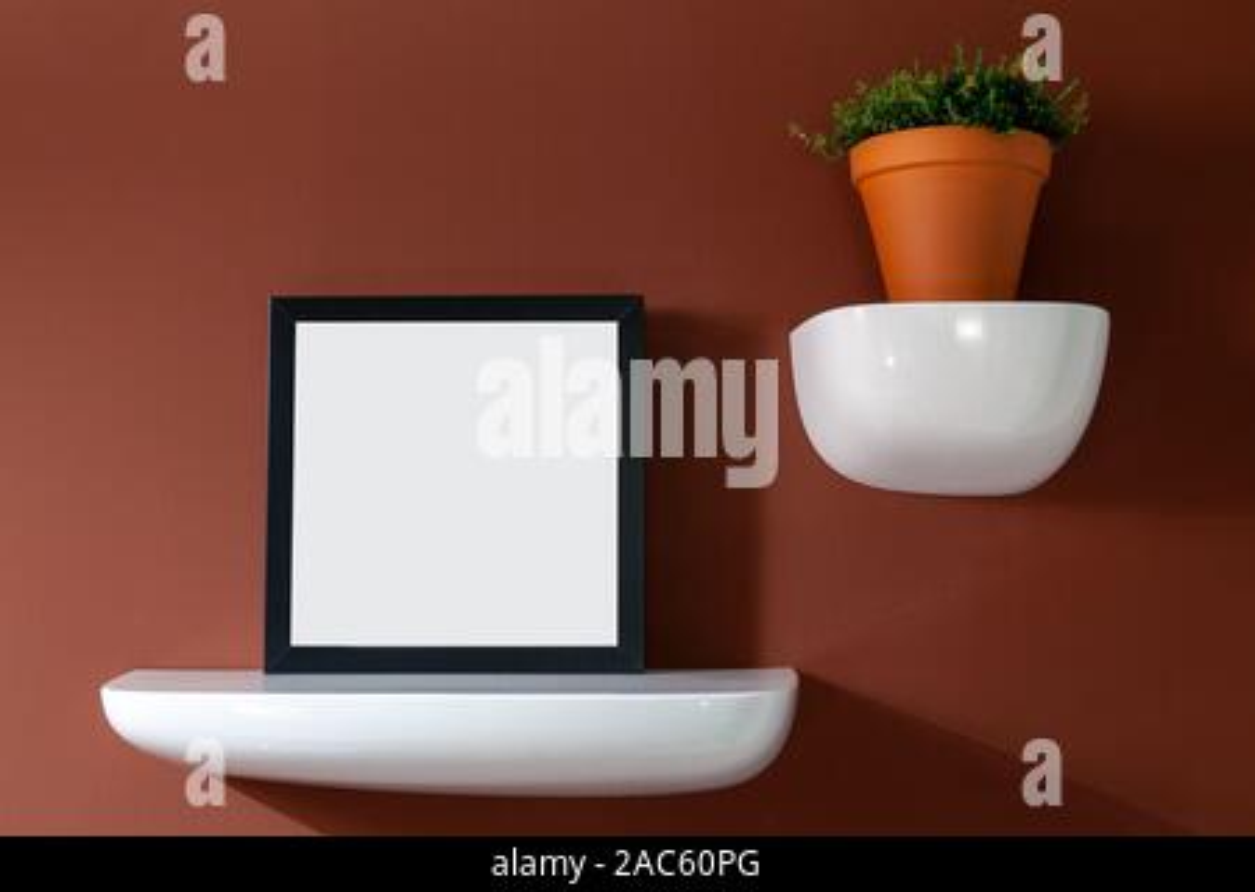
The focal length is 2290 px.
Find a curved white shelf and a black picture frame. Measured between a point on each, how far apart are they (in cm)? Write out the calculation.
Curved white shelf: pixel (469, 726), depth ≈ 136.3 cm
Black picture frame: pixel (283, 489), depth ≈ 145.5 cm
Offset across the image ≈ 18.7 cm
Depth offset = 145.5 − 136.3 = 9.2 cm
Straight-line distance = √(offset across the image² + depth offset²) = √(18.7² + 9.2²) = 20.8 cm
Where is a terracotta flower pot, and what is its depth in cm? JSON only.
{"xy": [952, 210], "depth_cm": 138.3}
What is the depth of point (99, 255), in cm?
148.8
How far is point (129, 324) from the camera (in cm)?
148.4
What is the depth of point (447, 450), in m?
1.458
